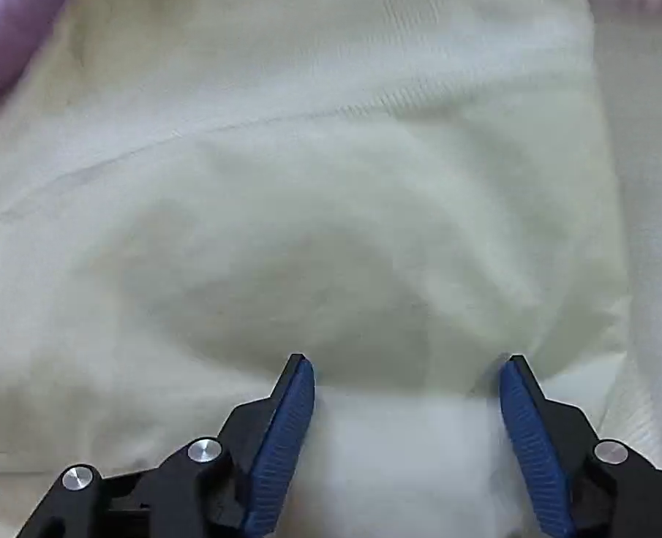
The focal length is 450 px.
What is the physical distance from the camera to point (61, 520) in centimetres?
6.4

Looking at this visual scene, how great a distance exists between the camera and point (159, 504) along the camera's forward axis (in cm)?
7.1

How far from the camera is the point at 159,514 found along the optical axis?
0.07 metres

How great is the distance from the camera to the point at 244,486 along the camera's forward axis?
0.260ft

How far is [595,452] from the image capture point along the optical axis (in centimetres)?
7.2

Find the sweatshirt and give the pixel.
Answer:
[294, 158]
